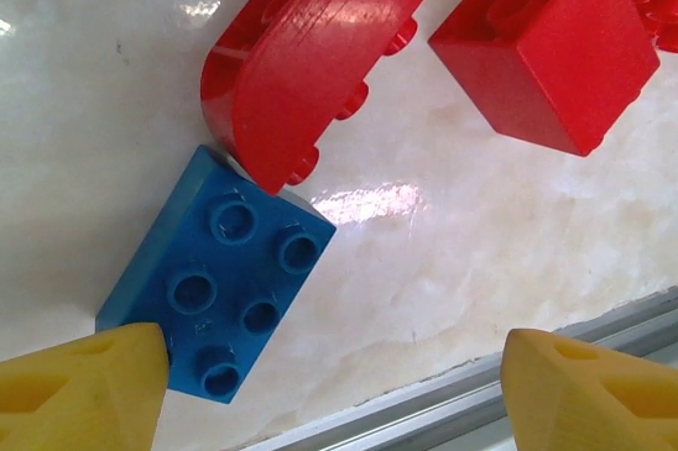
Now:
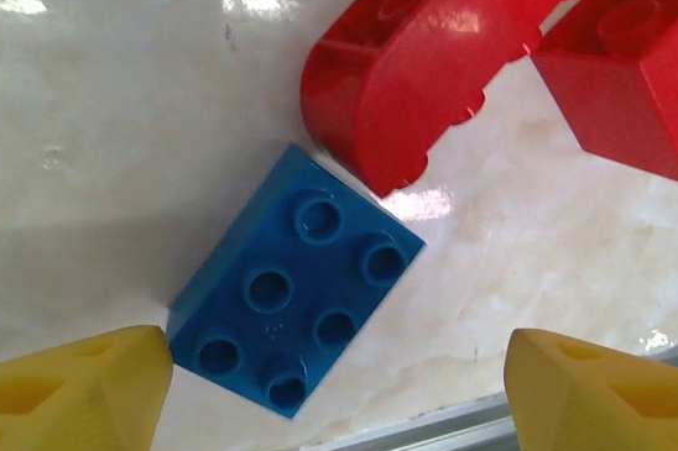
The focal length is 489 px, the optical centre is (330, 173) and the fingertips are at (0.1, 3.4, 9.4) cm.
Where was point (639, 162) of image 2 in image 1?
[542, 139]
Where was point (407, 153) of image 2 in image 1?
[293, 149]
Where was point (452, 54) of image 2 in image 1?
[323, 53]
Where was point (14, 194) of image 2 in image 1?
out of view
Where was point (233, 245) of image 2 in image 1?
[148, 252]
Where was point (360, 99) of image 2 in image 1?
[236, 102]
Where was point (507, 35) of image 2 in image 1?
[377, 29]
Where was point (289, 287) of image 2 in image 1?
[212, 287]
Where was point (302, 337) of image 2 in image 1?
[230, 329]
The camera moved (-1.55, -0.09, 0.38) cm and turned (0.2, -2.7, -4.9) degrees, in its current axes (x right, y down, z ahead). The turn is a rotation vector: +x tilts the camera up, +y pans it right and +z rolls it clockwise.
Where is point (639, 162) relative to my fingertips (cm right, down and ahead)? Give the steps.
Match in image 1: (542, 139)
Lens distortion: small
Corrected for the turn = (542, 139) rotated by (-0.2, 2.7, 4.9) degrees = (572, 160)
Parallax in x = 572 - 639 = -67 px
Pixels from centre = 572 - 330 = 242 px
Depth = (focal length × move right - pixels from centre × move ahead) / parallax = (489 × (-1.55) - 242 × 0.38) / (-67) = (-757.95 - 91.96) / (-67) = -849.91 / (-67) = 12.7 cm
Right of the camera = (x - centre x) × depth / focal length = (639 - 330) × 12.7 / 489 = 8.0 cm
Down from the camera = (y - centre y) × depth / focal length = (162 - 173) × 12.7 / 489 = -0.3 cm
Offset = (right, down, depth) - fingertips = (8.0, -0.3, 12.7) - (0.1, 3.4, 9.4) = (7.9, -3.7, 3.3) cm
Between the fingers? no
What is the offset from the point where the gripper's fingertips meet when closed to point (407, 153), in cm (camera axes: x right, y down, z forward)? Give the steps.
Match in image 1: (293, 149)
Lens distortion: small
Corrected for the turn = (293, 149) rotated by (-0.2, 2.7, 4.9) degrees = (318, 149)
Parallax in x = 318 - 407 = -89 px
Pixels from centre = 318 - 330 = -12 px
Depth = (focal length × move right - pixels from centre × move ahead) / parallax = (489 × (-1.55) - (-12) × 0.38) / (-89) = (-757.95 - (-4.56)) / (-89) = -753.39 / (-89) = 8.5 cm
Right of the camera = (x - centre x) × depth / focal length = (407 - 330) × 8.5 / 489 = 1.3 cm
Down from the camera = (y - centre y) × depth / focal length = (153 - 173) × 8.5 / 489 = -0.3 cm
Offset = (right, down, depth) - fingertips = (1.3, -0.3, 8.5) - (0.1, 3.4, 9.4) = (1.2, -3.7, -0.9) cm
Between the fingers? no
